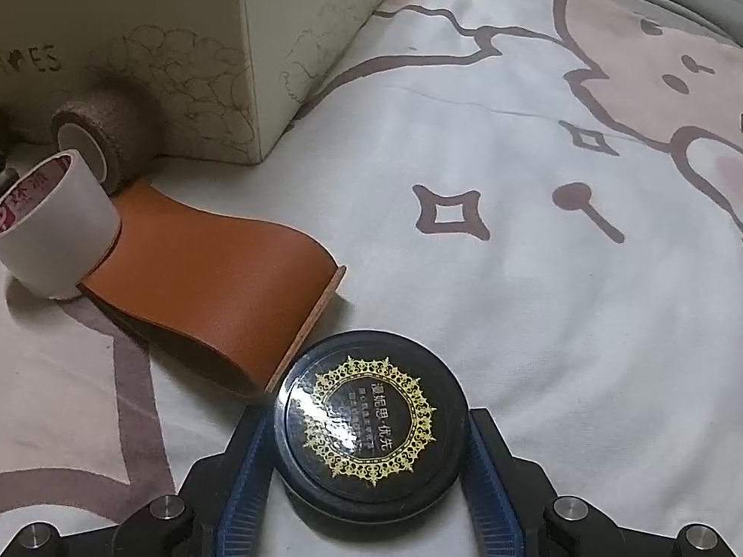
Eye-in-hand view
The real width of the round black tin is roughly 4 cm.
The vector from the round black tin @ column 370, row 417 to the tan leather strip @ column 241, row 288 has a length of 4 cm.
The image puts the tape roll @ column 56, row 223 at a depth of 11 cm.
